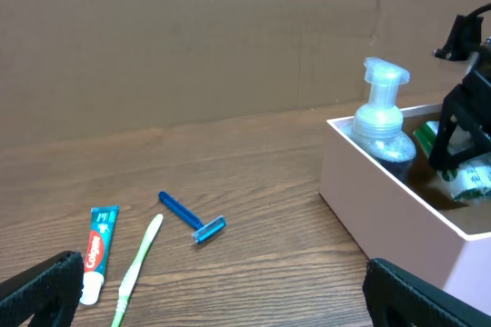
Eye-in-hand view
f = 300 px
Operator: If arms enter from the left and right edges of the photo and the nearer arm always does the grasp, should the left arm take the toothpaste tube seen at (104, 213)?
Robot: Yes
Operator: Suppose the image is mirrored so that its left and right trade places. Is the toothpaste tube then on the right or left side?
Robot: Right
